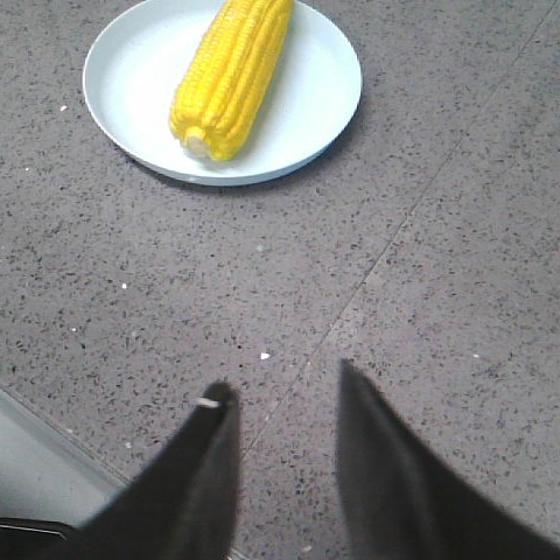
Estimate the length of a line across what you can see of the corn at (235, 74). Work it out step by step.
Real span ≈ 4.8 cm
Opposite edges: (194, 58), (266, 87)
Span in the image = √((266 − 194)² + (87 − 58)²) = 78 px
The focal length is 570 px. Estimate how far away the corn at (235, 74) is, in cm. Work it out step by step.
Distance = focal length × real span ÷ span in the image = 570 × 4.8 ÷ 78 = 35.1 cm
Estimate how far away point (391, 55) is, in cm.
43.4
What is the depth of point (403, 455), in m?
0.083
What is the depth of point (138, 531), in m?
0.067
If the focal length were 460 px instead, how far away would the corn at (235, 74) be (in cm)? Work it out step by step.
Distance = focal length × real span ÷ span in the image = 460 × 4.8 ÷ 78 = 28.3 cm
